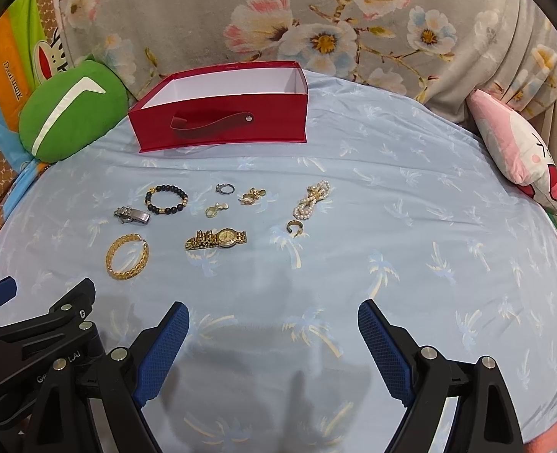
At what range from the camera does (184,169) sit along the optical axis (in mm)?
338

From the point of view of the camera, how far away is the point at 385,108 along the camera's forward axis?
1.663ft

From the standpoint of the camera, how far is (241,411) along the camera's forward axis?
135 millimetres

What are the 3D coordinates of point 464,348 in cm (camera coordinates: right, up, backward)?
(18.7, -11.6, -15.7)

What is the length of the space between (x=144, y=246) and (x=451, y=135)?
0.74m

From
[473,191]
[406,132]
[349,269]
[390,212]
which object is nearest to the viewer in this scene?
[349,269]

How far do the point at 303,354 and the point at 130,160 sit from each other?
431 millimetres

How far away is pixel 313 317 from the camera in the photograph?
19.1 cm

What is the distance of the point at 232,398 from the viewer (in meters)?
0.14

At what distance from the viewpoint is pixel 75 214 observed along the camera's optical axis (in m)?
0.28

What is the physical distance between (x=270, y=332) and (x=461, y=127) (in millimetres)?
771

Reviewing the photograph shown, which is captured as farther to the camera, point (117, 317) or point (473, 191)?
point (473, 191)

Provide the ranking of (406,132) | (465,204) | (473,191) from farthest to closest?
(406,132) → (473,191) → (465,204)

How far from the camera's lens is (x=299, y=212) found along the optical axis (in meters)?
0.28

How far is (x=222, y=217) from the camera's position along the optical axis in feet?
0.89

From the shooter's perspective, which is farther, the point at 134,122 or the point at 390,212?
the point at 134,122

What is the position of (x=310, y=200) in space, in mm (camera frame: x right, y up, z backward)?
(38, 31, -283)

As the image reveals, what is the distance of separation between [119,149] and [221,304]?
0.44 meters

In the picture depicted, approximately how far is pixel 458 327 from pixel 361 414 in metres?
0.13

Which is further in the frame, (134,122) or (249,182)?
(134,122)

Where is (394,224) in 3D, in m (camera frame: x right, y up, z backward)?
(0.143, 0.004, -0.269)

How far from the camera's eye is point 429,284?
0.21m

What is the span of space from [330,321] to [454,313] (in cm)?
14.1
